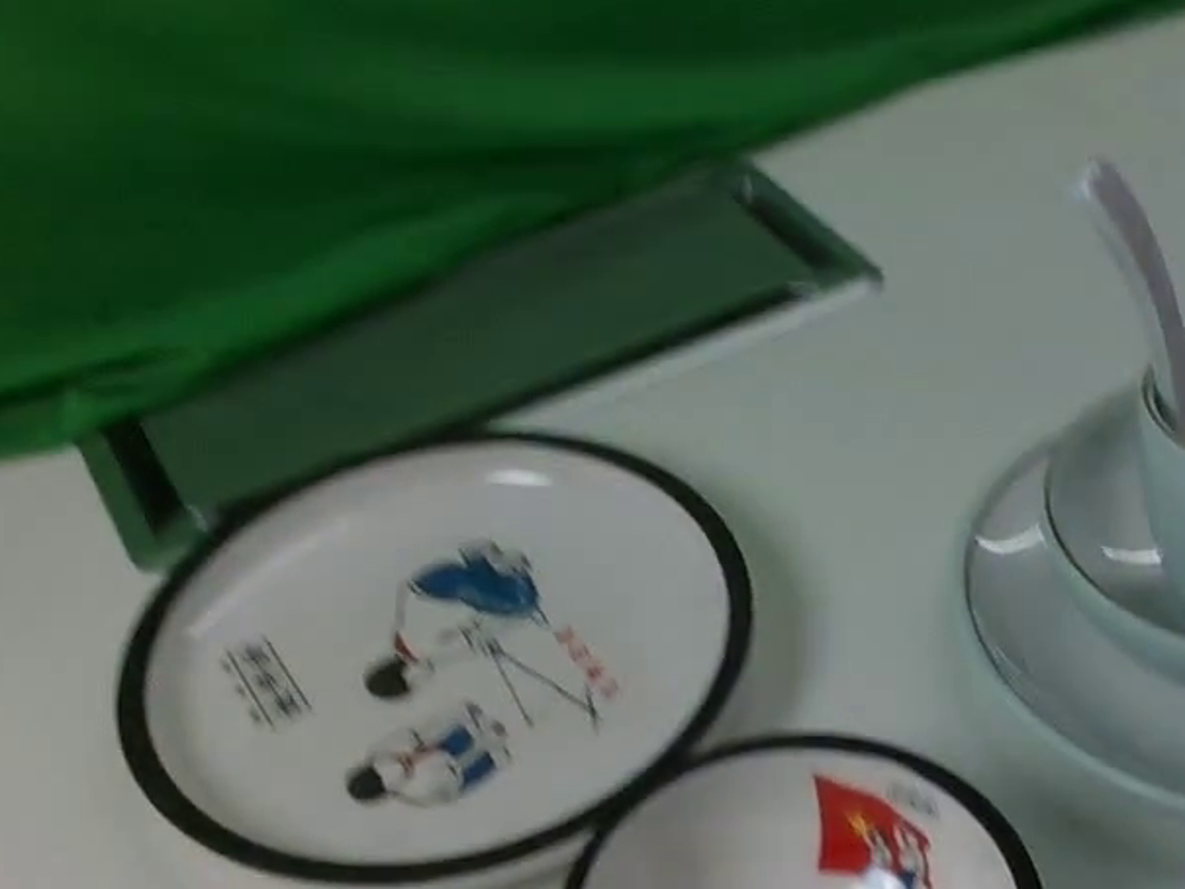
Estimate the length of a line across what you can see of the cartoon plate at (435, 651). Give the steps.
Physical size ≈ 18.9 cm
Edge pixels: (126, 751), (748, 590)
Size in pixels = √((748 - 126)² + (751 - 590)²) = 642 px
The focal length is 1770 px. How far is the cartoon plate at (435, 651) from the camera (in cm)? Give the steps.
Depth = focal length · physical size / size in pixels = 1770 · 18.9 / 642 = 52.1 cm
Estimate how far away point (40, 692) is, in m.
0.572
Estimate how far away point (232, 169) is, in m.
0.677
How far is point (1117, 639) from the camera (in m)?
0.515
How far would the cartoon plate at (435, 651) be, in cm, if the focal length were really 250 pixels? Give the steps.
Depth = focal length · physical size / size in pixels = 250 · 18.9 / 642 = 7.4 cm
